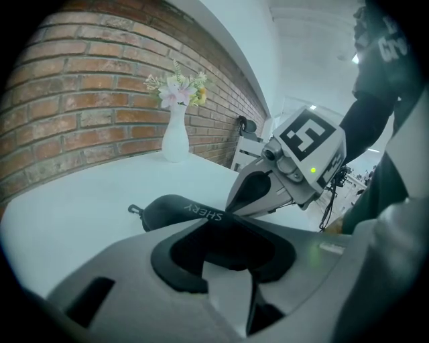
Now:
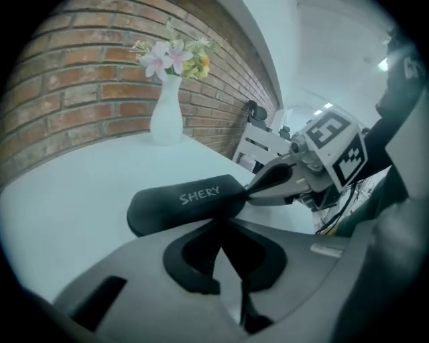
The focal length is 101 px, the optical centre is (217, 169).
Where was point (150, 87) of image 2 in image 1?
[157, 113]
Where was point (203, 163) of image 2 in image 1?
[210, 173]
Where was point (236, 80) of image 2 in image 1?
[226, 99]
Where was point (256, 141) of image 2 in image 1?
[249, 152]
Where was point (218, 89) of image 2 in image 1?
[211, 110]
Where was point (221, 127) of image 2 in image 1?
[217, 143]
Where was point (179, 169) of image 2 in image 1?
[192, 179]
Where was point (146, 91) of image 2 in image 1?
[154, 116]
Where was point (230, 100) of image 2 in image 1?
[222, 118]
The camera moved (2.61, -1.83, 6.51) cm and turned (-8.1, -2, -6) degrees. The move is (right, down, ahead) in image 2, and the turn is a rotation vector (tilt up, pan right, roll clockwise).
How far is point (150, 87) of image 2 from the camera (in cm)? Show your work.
Same point in image 1: (157, 113)
Lens distortion: too large to triangulate
Depth by eye ≈ 26.2 cm
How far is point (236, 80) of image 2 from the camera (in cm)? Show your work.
Same point in image 1: (226, 99)
Lens distortion: too large to triangulate
Depth by eye ≈ 56.5 cm
